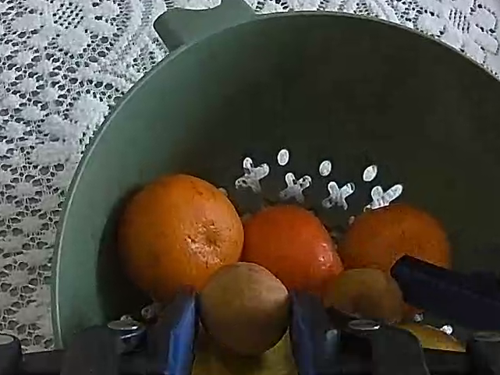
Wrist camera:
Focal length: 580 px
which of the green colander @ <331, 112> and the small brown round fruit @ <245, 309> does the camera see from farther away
The green colander
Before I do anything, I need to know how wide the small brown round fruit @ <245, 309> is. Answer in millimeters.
24 mm
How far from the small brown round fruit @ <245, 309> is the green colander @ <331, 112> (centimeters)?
12 cm
